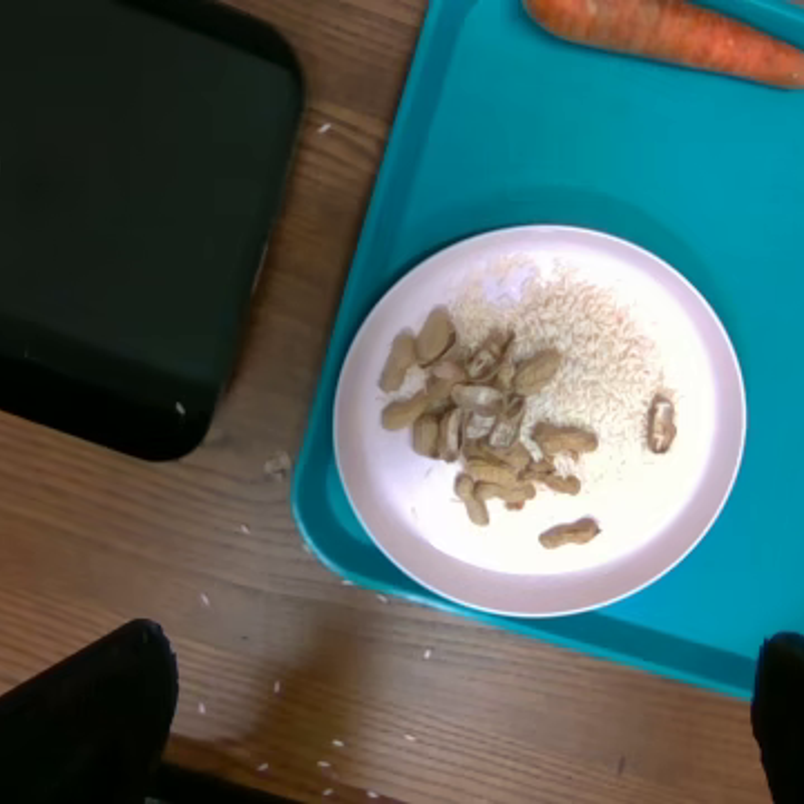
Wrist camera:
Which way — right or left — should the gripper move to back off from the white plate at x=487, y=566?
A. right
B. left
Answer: B
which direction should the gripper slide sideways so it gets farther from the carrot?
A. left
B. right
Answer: A
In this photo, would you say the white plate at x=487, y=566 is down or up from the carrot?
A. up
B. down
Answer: B
